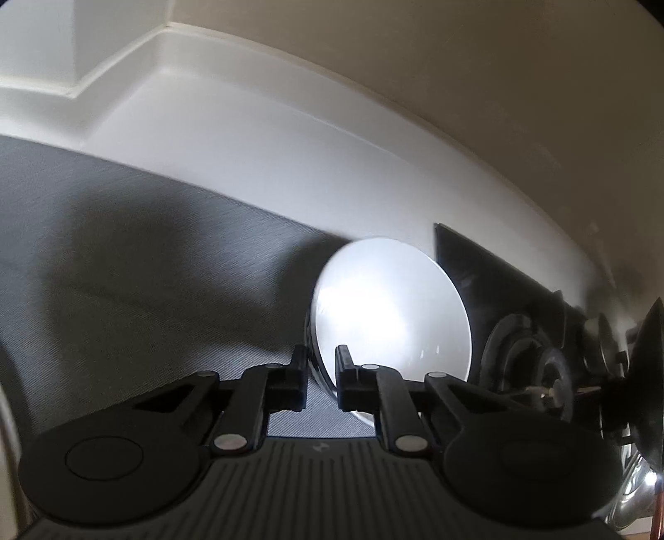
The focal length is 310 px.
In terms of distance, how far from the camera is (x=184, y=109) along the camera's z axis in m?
0.25

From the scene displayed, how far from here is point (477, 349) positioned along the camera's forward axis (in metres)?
0.27

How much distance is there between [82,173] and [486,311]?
0.40 m

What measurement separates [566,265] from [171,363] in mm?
592

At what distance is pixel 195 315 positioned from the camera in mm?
181

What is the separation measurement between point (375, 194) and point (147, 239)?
0.707 ft

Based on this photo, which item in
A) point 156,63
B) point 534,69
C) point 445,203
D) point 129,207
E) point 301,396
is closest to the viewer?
point 301,396

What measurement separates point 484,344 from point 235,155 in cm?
29.8

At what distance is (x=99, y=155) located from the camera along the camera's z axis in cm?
19.3

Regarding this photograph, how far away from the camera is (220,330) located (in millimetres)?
185

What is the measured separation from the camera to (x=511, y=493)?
3.8 cm

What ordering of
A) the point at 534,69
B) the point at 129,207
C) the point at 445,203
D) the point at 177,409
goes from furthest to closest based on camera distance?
the point at 445,203
the point at 534,69
the point at 129,207
the point at 177,409

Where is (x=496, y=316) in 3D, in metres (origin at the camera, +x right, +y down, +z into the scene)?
(0.193, 0.045, 0.302)

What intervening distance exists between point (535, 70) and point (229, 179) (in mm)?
328

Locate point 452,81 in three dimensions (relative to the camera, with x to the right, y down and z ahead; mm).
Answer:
(134, -202, 252)

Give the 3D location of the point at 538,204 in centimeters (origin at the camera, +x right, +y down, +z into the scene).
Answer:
(31.5, -10.4, 36.2)

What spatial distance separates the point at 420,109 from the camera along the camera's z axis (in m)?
0.29

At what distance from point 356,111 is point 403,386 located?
298 mm

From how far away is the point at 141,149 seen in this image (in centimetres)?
21.3

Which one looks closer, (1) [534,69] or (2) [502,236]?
(1) [534,69]

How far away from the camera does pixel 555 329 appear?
28.2 centimetres

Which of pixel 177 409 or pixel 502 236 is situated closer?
pixel 177 409

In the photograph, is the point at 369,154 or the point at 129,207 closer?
the point at 129,207
